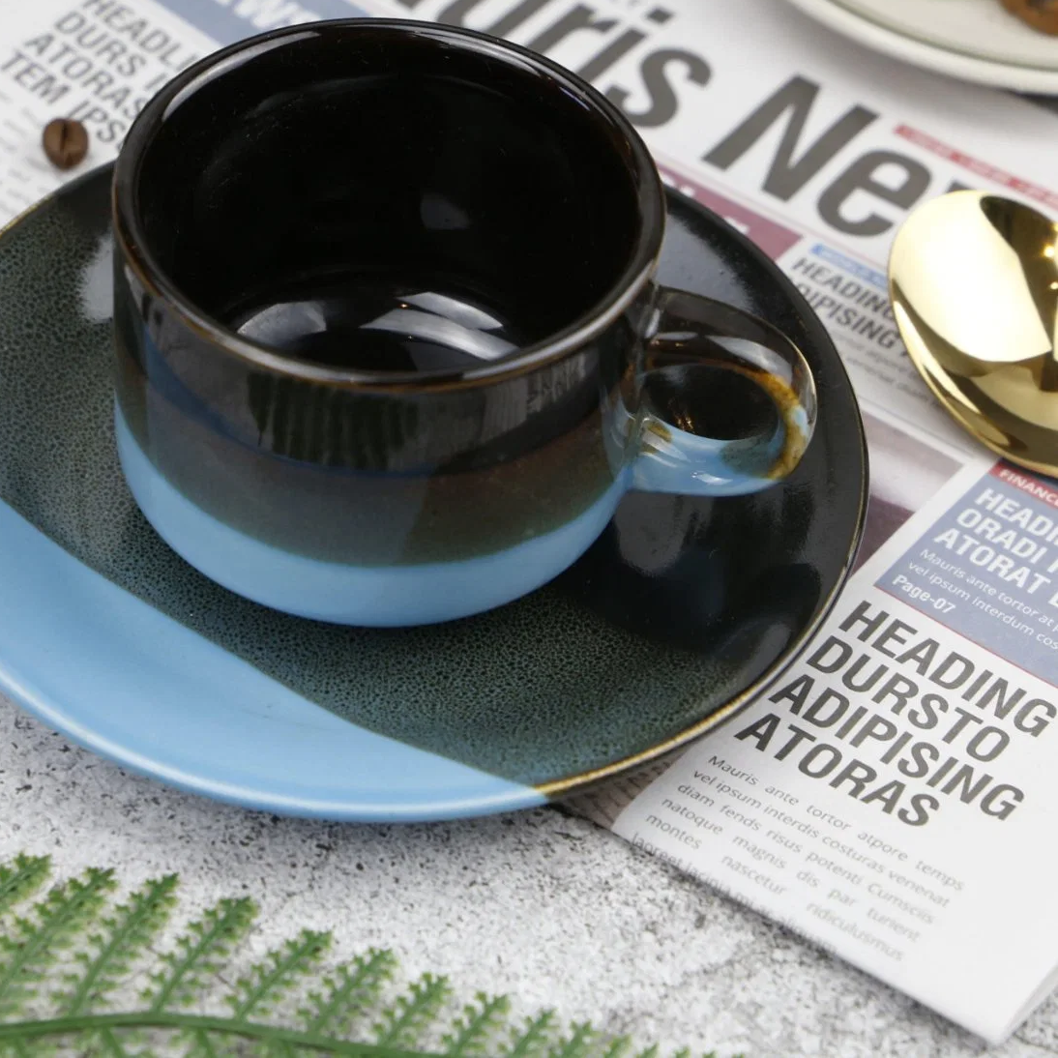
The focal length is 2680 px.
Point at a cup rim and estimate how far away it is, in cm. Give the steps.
Location: (365, 374)
Opposite edges: (112, 192), (663, 229)
Apparent size = √((663 - 112)² + (229 - 192)²) = 552 px
Physical size ≈ 7.9 cm
Distance = focal length · physical size / apparent size = 2680 · 7.9 / 552 = 38.4 cm
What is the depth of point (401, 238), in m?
0.452
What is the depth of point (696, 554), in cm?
42.2
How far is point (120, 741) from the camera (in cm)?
38.8
